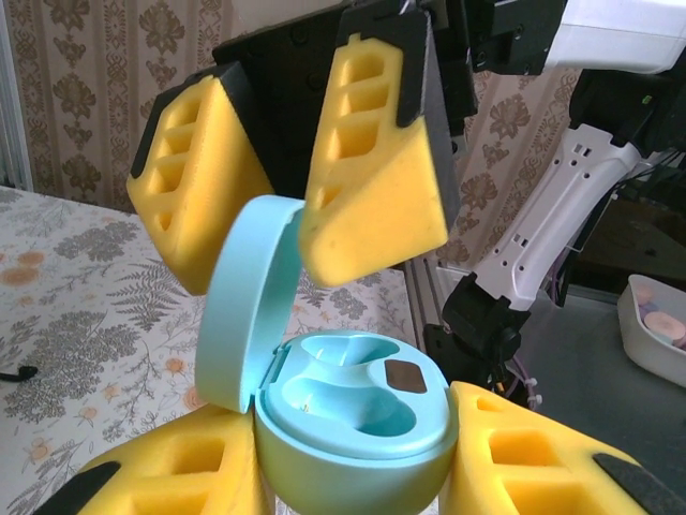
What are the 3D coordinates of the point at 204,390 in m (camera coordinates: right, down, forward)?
(-0.023, 0.021, 0.067)

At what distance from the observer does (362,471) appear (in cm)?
6.3

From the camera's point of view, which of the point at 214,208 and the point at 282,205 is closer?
the point at 282,205

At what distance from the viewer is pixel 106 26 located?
0.630 m

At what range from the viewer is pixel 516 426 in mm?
71

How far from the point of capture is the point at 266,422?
69 mm

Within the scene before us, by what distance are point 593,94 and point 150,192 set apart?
17.00 inches

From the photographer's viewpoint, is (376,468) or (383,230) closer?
(376,468)

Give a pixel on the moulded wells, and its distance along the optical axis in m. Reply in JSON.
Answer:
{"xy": [343, 408], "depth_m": 0.081}

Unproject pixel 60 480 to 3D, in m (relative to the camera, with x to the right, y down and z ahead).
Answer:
(-0.237, 0.183, 0.342)

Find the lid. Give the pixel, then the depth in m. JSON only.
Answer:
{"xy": [243, 311], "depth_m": 0.063}

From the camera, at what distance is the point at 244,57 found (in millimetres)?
139

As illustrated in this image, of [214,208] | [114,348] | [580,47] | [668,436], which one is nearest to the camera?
[214,208]

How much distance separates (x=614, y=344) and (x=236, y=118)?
78.7 centimetres

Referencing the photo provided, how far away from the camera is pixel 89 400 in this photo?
0.407 metres

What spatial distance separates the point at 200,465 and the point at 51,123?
2.766 feet

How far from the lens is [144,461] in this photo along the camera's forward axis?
63 millimetres

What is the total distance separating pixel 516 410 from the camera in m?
0.076

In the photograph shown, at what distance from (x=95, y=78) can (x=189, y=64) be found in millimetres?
159
